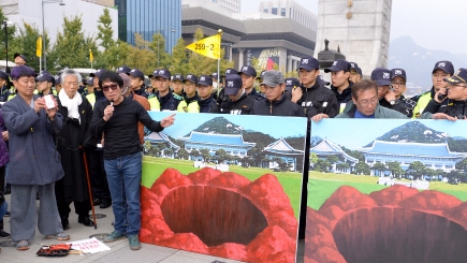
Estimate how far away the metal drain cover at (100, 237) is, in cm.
624.6
